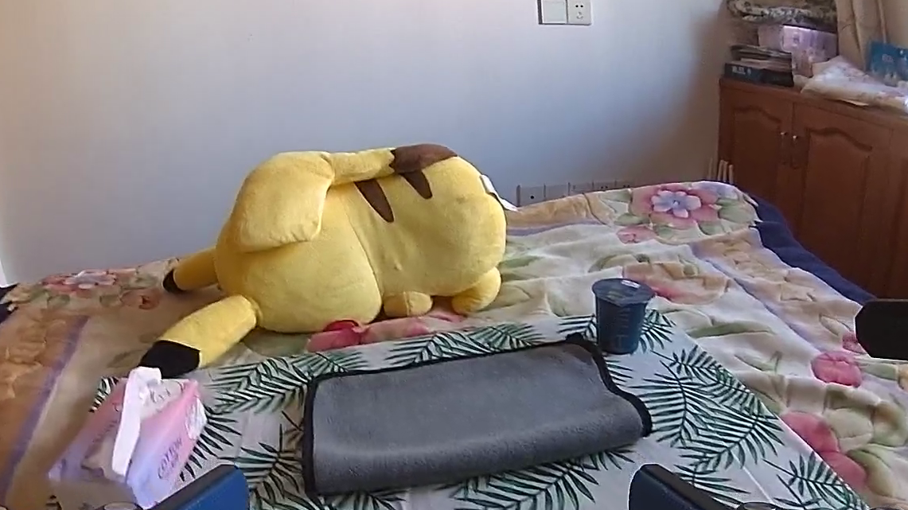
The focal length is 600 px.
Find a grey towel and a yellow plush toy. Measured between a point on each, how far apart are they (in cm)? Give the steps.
Grey towel: pixel (470, 419), depth ≈ 51.4 cm
Yellow plush toy: pixel (359, 252), depth ≈ 72.9 cm
Gap in the image plane ≈ 21.8 cm
Depth gap = 72.9 - 51.4 = 21.5 cm
Straight-line distance = √(gap in the image plane² + depth gap²) = √(21.8² + 21.5²) = 30.6 cm
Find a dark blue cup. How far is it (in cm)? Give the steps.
Position in the image: (619, 316)
Edge pixels: (623, 279), (623, 355)
Apparent span = 355 - 279 = 76 px
Physical span ≈ 8.2 cm
Depth = focal length · physical span / apparent span = 600 · 8.2 / 76 = 64.7 cm
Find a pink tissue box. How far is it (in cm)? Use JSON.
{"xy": [152, 435], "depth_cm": 44.0}
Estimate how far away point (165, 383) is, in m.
0.51
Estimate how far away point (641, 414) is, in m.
0.48
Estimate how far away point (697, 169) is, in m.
1.88
